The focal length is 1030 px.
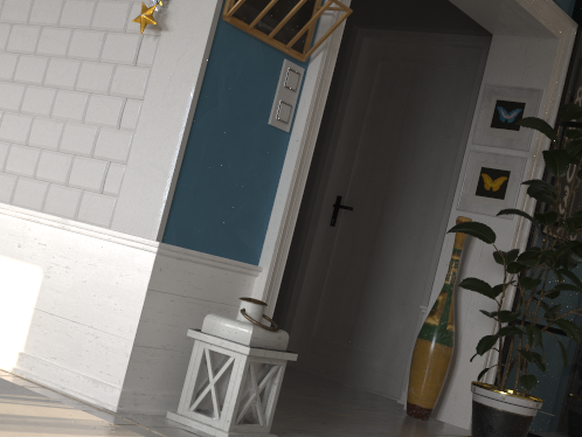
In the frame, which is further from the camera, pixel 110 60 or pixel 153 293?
pixel 110 60

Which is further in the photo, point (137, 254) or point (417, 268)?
point (417, 268)

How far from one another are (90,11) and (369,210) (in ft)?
10.2

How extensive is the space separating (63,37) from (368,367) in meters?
3.23

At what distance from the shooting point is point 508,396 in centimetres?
483

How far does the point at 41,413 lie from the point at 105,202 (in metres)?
3.29

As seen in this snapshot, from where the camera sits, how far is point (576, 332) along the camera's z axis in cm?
486

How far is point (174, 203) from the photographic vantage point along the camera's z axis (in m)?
3.61

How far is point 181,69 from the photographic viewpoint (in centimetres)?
364

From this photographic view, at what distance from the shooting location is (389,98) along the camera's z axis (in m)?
6.78

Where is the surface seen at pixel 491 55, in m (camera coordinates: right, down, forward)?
(1.16, -0.95, 5.96)

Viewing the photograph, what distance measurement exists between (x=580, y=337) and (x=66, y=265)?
2.45m

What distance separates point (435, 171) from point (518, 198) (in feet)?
2.87

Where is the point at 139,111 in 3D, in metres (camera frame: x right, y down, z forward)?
(-0.54, -0.38, 3.73)

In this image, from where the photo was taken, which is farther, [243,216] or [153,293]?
[243,216]

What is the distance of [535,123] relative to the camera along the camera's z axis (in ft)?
16.9

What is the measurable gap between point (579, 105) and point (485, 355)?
1.45 metres

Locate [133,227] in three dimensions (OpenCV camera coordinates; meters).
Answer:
(-0.55, 0.03, 3.63)

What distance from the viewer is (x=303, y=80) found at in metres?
4.05

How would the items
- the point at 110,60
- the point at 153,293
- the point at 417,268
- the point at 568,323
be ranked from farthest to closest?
the point at 417,268
the point at 568,323
the point at 110,60
the point at 153,293

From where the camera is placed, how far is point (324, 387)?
6.01 meters

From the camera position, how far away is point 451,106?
6492 millimetres

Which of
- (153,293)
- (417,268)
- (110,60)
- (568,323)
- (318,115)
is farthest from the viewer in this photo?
(417,268)
